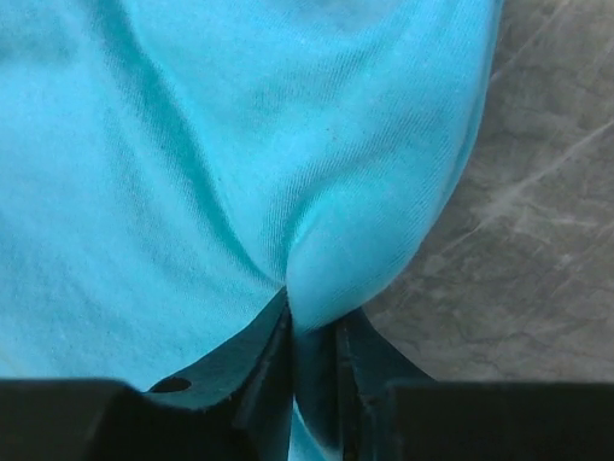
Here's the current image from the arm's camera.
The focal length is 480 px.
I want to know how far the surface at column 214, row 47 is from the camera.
about 12.1 centimetres
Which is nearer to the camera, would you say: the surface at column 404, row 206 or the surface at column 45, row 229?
the surface at column 404, row 206
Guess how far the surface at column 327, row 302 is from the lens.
about 11.5 centimetres
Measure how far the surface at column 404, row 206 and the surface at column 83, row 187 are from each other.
about 10.2 centimetres
